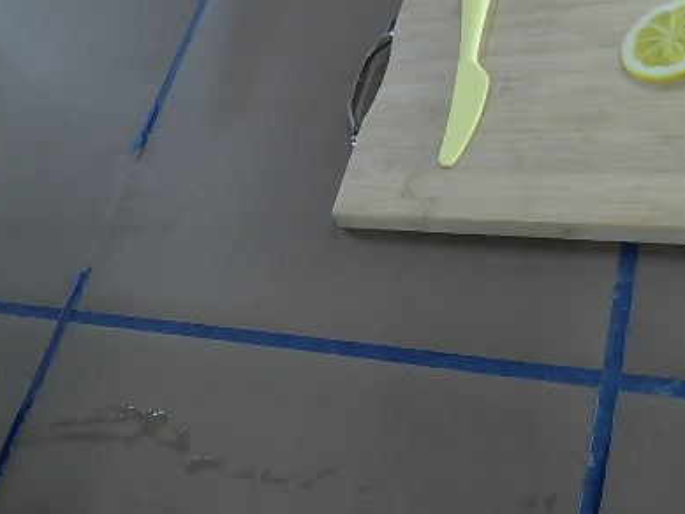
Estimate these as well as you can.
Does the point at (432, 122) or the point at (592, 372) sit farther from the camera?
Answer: The point at (432, 122)
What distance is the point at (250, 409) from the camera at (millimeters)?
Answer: 509 millimetres
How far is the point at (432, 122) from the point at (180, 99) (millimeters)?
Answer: 250 millimetres
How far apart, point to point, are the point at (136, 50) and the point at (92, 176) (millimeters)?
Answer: 142 millimetres
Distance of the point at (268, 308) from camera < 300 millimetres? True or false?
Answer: False
